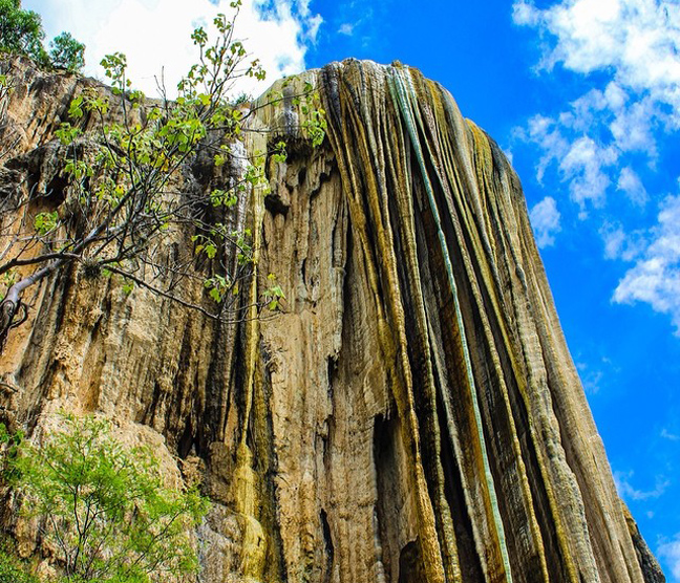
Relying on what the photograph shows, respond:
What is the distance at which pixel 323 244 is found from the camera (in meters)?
13.1

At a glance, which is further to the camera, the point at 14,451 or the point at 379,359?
the point at 379,359

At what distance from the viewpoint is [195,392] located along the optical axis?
1068 cm

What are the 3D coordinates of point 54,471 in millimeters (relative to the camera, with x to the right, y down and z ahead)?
(-2695, 1696, 7035)

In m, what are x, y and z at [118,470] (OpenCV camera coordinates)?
(-2.25, 1.81, 7.55)

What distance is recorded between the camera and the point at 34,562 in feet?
24.1

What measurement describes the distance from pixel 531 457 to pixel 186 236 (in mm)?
6447

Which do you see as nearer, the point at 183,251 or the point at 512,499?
the point at 512,499

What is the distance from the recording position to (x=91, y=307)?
10336 mm

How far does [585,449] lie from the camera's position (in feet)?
34.9

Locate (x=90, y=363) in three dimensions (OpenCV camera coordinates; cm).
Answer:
(-331, 95, 991)

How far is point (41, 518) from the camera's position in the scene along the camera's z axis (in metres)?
7.58

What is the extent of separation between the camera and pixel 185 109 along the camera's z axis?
7.51 m

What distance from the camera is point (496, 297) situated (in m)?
11.6

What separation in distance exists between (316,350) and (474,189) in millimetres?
4122

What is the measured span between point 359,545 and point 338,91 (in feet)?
28.4

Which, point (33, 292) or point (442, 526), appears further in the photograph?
point (33, 292)

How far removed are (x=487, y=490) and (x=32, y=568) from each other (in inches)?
210

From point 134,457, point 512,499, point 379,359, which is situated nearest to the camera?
point 134,457

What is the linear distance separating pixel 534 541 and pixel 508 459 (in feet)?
3.81

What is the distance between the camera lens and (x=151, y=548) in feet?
24.7

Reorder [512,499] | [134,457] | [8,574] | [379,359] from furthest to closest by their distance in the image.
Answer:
[379,359] > [512,499] > [134,457] > [8,574]

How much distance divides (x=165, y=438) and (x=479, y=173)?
7731 mm
